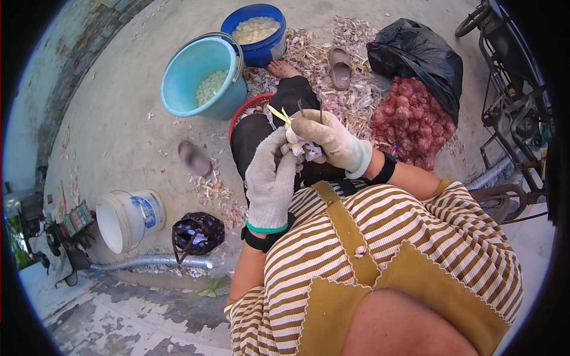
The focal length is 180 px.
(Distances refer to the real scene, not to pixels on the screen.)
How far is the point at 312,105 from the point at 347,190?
25.9 cm

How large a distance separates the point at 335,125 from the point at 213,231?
28.48 inches

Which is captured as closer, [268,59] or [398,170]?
[398,170]

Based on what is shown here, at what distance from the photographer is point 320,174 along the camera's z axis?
37.8cm

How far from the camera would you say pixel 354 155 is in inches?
9.73

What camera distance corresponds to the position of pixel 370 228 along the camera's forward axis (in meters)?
0.182

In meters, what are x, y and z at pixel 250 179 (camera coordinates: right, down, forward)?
(-0.041, -0.001, 0.246)

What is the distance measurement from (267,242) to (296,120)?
18.5 centimetres

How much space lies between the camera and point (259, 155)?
237 millimetres

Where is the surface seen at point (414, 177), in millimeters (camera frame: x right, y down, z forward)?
(220, -5, 243)

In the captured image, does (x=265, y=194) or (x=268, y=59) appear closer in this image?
(x=265, y=194)

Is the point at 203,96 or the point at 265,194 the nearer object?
the point at 265,194

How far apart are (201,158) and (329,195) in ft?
2.316

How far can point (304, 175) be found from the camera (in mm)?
422

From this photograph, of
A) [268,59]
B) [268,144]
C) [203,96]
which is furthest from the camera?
[203,96]

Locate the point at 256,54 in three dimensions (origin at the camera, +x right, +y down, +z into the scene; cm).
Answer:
(-9.9, -51.8, 62.0)

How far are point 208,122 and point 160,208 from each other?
0.558 meters

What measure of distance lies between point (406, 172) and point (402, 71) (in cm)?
57.9

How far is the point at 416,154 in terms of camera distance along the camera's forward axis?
69.7 cm

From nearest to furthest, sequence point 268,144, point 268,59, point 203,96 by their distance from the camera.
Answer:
point 268,144 → point 268,59 → point 203,96

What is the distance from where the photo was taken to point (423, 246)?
0.430 ft

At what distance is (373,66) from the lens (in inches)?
25.15

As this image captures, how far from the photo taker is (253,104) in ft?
2.295
